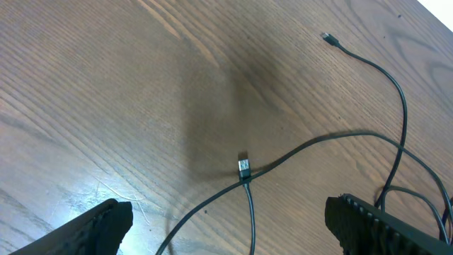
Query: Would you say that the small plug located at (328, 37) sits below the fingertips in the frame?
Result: No.
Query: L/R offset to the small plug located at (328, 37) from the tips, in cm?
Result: 15.3 centimeters right.
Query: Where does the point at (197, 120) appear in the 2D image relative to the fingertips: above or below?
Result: Above.
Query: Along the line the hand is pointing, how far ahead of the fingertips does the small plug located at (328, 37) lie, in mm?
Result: Around 307 millimeters.
